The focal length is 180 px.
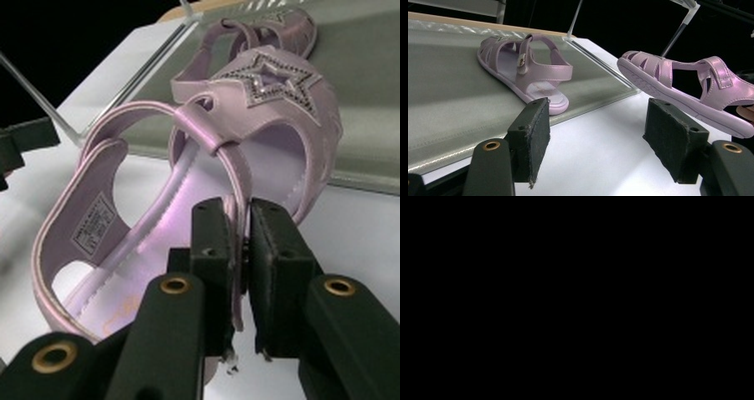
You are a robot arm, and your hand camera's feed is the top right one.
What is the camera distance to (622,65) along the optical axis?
0.814 ft

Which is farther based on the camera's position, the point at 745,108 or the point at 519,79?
the point at 745,108

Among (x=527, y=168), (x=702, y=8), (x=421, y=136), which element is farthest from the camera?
(x=702, y=8)

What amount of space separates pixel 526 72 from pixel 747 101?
25.5 centimetres

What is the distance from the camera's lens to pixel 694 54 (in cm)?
106.4

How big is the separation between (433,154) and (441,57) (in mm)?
156

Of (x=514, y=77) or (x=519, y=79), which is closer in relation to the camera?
(x=519, y=79)

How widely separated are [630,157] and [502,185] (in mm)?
205

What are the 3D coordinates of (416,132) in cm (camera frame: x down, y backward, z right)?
(2.9, -15.0, -13.5)

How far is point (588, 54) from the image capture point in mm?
488

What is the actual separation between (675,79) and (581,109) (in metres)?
1.093

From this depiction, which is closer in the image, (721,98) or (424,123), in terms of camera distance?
(424,123)

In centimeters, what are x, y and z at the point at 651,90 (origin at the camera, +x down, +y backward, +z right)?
(-0.9, -23.2, 9.0)

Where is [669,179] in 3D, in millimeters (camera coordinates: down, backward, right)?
(101, -225, 110)

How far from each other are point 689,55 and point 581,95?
1.045 meters

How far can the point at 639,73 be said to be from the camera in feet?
0.755

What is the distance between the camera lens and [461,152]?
0.147m

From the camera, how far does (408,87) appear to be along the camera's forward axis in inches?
7.20

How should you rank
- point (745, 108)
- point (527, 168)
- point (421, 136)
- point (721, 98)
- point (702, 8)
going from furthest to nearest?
point (702, 8), point (745, 108), point (721, 98), point (421, 136), point (527, 168)

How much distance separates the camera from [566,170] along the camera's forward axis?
0.180 m

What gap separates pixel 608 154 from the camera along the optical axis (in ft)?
0.720

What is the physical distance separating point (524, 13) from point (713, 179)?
1795mm

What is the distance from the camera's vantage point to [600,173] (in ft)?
0.633
